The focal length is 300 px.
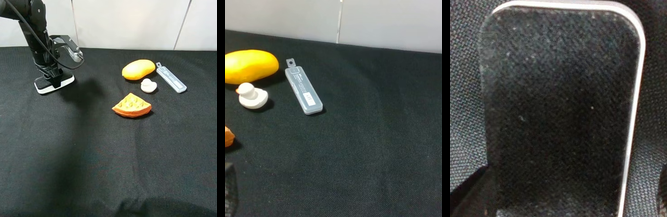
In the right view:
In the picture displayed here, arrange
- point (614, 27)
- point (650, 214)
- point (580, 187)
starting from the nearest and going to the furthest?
point (614, 27), point (580, 187), point (650, 214)

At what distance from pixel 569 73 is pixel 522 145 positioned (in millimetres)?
37

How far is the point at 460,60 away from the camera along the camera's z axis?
13.7 centimetres

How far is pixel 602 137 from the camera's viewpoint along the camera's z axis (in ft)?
0.400

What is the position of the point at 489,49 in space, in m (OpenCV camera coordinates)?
(-0.026, -0.022, 0.115)

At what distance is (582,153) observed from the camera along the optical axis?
125 millimetres

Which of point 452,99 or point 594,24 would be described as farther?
point 452,99

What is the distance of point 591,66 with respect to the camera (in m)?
0.112

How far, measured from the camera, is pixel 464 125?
148 mm

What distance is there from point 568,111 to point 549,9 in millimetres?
39

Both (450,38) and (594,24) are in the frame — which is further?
(450,38)

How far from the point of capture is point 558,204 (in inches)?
5.32

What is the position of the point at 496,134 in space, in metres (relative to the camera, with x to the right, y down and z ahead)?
(-0.026, 0.011, 0.128)

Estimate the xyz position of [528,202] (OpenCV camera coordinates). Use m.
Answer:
(-0.013, 0.043, 0.137)

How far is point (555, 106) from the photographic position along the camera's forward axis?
120 mm

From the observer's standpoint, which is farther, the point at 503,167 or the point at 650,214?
the point at 650,214

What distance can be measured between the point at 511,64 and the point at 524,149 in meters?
0.036

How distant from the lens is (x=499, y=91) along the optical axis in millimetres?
121

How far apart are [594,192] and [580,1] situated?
0.079 m

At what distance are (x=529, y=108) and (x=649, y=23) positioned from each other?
6.0cm

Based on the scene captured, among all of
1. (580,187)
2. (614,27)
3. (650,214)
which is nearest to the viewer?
(614,27)

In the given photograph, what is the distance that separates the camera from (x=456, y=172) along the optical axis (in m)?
0.160

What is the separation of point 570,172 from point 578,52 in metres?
0.051
